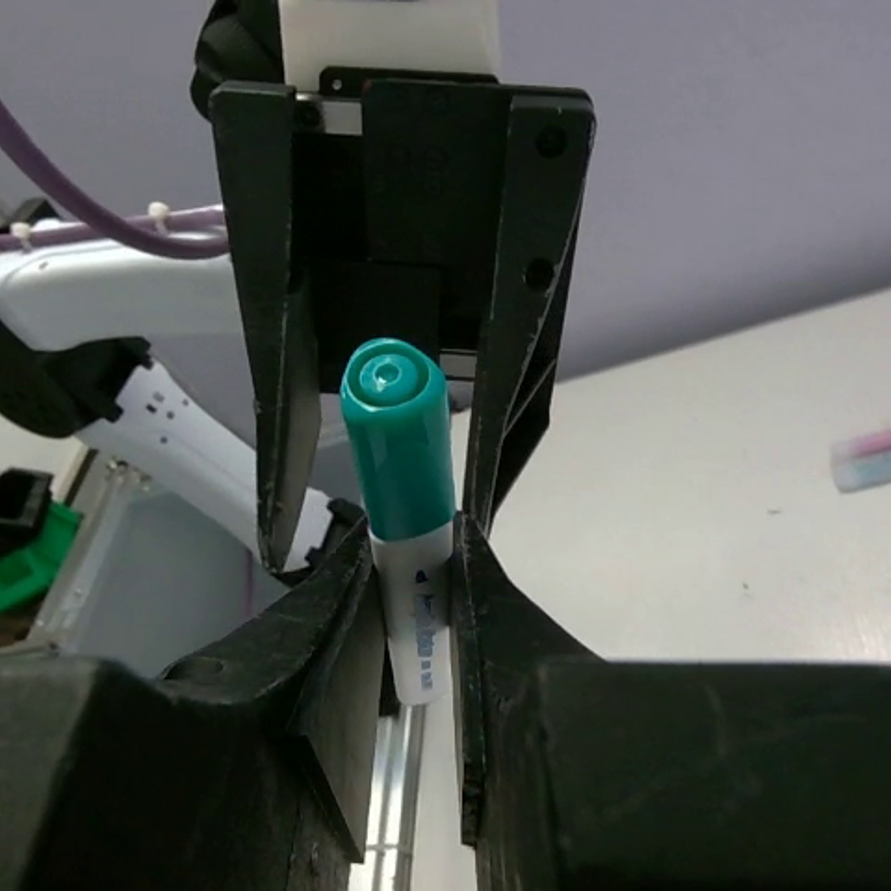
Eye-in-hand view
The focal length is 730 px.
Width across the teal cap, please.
0.5 inches
